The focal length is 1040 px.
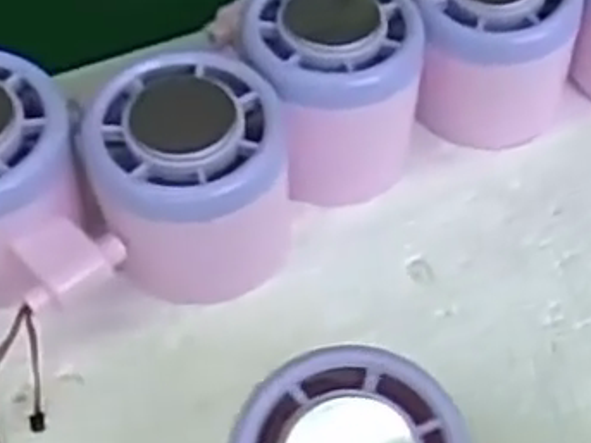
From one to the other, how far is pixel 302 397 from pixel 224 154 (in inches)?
3.16

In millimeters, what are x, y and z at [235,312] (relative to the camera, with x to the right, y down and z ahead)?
(-18, 28, 322)

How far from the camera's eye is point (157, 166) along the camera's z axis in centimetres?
29.1

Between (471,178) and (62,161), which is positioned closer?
(62,161)

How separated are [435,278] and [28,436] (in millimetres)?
130

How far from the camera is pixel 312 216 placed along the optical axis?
0.342 m

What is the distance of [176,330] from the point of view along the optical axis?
0.321 metres

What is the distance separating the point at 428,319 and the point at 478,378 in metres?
0.025

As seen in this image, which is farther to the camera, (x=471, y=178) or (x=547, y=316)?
(x=471, y=178)

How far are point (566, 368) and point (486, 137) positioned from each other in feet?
0.301

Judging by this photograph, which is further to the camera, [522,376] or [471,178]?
[471,178]

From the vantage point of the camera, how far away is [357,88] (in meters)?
0.316

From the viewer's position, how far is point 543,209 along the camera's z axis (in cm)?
34.4

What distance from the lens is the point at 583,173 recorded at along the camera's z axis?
352mm

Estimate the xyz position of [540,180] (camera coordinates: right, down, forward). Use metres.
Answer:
(0.084, -0.014, 0.352)

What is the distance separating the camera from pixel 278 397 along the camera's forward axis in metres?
0.241

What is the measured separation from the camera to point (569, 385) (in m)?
0.306

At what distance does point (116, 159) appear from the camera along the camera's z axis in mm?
293

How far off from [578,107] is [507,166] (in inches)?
1.49

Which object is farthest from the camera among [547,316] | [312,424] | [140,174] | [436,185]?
[436,185]

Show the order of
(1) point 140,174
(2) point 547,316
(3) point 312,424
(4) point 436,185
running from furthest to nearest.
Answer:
(4) point 436,185 > (2) point 547,316 > (1) point 140,174 > (3) point 312,424

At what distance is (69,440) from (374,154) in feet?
0.419

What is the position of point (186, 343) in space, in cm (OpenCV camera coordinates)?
(-3.3, 3.7, 31.8)
